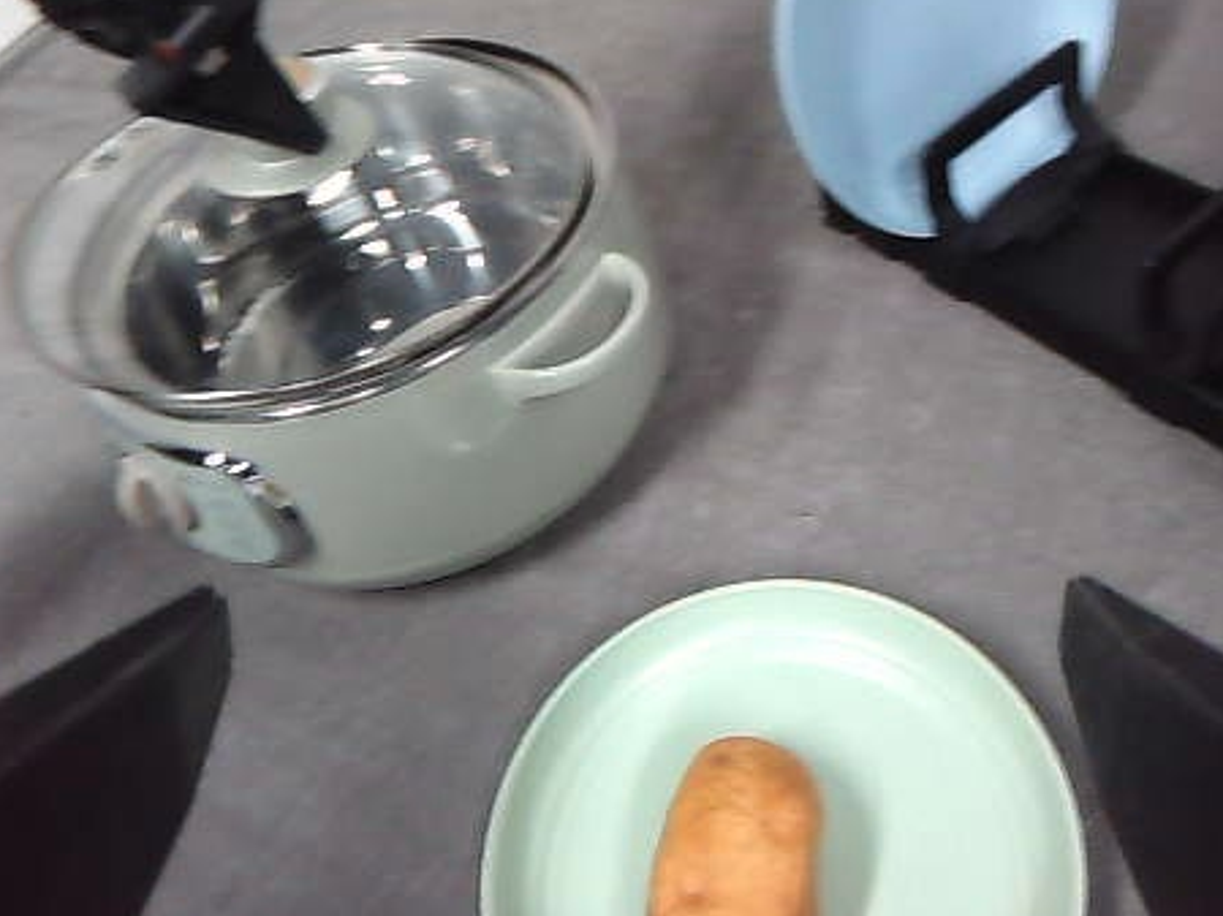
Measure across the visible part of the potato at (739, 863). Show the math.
Physical size ~ 5.0 cm
Edge pixels: (655, 856), (815, 870)
Apparent size = sqrt((815 - 655)**2 + (870 - 856)**2) = 161 px
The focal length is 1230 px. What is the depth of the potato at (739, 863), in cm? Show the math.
Distance from the camera = focal length * physical size / apparent size = 1230 * 5.0 / 161 = 38.2 cm
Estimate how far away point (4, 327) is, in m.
0.74
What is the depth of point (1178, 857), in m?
0.10
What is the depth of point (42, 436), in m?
0.67
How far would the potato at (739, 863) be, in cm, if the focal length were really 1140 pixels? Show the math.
Distance from the camera = focal length * physical size / apparent size = 1140 * 5.0 / 161 = 35.4 cm
